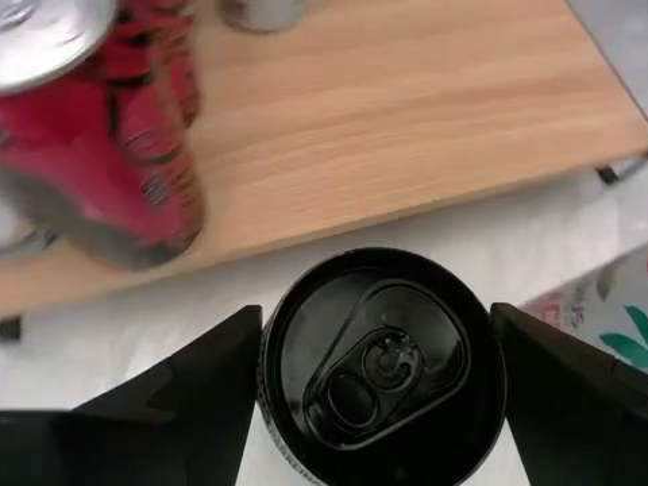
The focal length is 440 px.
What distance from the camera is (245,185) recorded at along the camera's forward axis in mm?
230

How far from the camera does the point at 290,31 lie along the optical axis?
273 mm

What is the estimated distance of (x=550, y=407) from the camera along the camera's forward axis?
0.08m

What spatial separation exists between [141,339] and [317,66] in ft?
0.62

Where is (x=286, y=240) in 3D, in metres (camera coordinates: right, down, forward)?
(-0.019, -0.001, 0.226)

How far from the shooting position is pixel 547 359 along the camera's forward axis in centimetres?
7.6

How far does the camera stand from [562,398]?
0.07 metres

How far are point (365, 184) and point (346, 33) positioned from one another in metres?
0.11

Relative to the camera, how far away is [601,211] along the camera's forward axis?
0.985 feet

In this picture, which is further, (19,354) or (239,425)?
(19,354)

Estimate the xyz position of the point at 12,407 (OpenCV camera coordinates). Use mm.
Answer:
(-160, 84, 222)

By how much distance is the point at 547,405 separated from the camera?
0.249 ft

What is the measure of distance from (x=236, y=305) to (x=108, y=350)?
72 millimetres

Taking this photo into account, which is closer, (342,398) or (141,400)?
(141,400)

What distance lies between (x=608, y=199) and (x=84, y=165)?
1.063 feet

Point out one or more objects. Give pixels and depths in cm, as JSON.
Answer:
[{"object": "black-topped can", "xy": [380, 363], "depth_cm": 9.6}]

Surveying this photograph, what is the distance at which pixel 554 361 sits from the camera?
0.243ft

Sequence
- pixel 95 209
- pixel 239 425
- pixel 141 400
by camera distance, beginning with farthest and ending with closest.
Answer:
pixel 95 209, pixel 239 425, pixel 141 400
